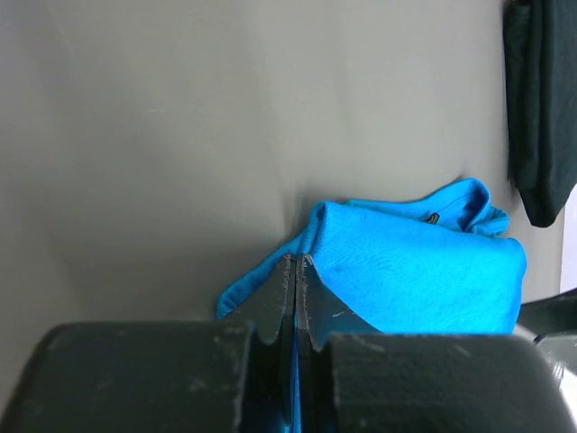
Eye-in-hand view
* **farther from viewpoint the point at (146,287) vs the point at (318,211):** point at (318,211)
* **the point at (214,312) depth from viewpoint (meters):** 0.130
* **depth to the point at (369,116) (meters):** 0.179
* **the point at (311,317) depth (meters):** 0.084
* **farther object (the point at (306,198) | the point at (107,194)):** point at (306,198)
